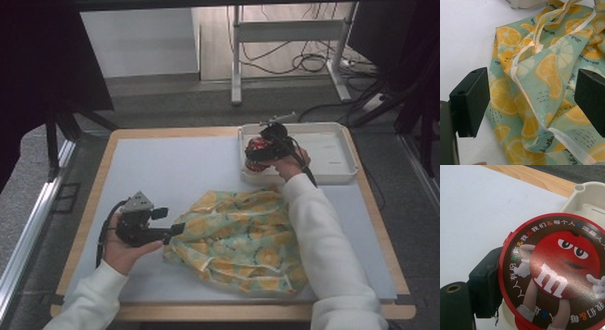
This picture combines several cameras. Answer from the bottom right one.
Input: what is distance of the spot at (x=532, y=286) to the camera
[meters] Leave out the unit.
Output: 0.071
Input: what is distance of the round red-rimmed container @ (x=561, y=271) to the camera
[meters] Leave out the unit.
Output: 0.072
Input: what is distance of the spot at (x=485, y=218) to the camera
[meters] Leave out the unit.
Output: 0.249
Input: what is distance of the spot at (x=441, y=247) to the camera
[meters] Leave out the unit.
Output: 0.237
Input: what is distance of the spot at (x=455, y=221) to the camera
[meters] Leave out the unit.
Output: 0.258
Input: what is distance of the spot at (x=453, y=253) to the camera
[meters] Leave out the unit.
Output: 0.227
